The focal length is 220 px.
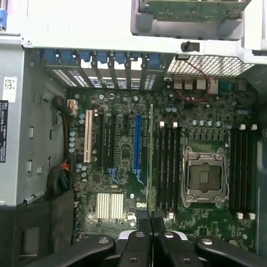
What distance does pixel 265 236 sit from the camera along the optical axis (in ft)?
1.12

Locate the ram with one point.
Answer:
(151,161)

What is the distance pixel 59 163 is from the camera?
34.8cm

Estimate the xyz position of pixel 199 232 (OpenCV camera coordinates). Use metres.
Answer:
(0.113, 0.168, 0.365)

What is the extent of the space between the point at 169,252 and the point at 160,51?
7.70 inches

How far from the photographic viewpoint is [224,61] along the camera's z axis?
0.919 feet

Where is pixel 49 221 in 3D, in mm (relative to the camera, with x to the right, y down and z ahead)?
(-98, 102, 253)

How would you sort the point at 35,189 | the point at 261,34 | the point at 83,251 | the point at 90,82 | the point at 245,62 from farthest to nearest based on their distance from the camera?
the point at 261,34 → the point at 90,82 → the point at 35,189 → the point at 245,62 → the point at 83,251

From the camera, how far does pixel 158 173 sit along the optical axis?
36.8cm

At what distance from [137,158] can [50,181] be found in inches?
5.37

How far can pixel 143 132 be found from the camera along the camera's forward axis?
0.37 m

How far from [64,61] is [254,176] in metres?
0.35

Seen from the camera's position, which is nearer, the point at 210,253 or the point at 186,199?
the point at 210,253

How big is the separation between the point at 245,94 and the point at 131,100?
0.20 m

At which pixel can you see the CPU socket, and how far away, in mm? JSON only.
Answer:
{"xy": [204, 178], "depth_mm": 367}

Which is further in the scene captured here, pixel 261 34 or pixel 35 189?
pixel 261 34

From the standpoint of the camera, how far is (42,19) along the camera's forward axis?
398mm

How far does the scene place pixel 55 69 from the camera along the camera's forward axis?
281mm

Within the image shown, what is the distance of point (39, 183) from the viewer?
279 mm
